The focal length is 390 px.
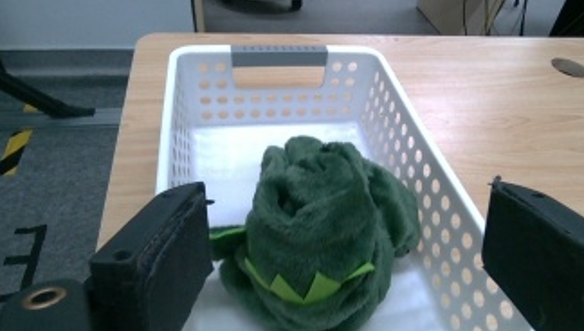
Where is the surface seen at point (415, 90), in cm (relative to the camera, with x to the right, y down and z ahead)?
(13.8, -8.3, 43.4)

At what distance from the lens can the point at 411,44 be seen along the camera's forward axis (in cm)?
51.3

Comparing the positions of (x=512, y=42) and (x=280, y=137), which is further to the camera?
(x=512, y=42)

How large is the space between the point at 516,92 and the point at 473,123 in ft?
0.32

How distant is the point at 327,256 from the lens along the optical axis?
175mm

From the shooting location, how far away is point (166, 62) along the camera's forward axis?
43.4 cm

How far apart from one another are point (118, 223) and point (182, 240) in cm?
22.5

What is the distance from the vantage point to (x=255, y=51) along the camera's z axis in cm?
31.8

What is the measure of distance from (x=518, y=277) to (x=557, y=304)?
12 millimetres

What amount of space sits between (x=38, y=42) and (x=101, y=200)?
0.70 m

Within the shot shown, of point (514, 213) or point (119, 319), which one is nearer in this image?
point (119, 319)

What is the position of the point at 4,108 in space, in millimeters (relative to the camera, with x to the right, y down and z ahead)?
(-887, -174, 1244)

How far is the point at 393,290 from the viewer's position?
254 mm

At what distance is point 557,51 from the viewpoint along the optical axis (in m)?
0.54

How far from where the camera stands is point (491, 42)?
541mm

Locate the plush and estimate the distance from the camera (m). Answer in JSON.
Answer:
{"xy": [321, 238], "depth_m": 0.169}

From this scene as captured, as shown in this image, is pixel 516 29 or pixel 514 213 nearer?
pixel 514 213

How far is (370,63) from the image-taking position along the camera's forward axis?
13.30 inches
